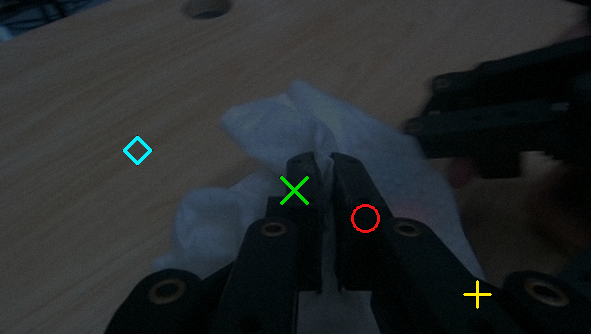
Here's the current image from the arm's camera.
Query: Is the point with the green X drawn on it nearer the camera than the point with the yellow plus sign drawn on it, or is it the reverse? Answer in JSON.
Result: {"value": "point with the yellow plus sign drawn on it"}
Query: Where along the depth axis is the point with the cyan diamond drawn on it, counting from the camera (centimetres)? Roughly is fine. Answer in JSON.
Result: {"value_cm": 20}
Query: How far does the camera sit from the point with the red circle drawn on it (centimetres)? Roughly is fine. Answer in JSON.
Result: {"value_cm": 7}
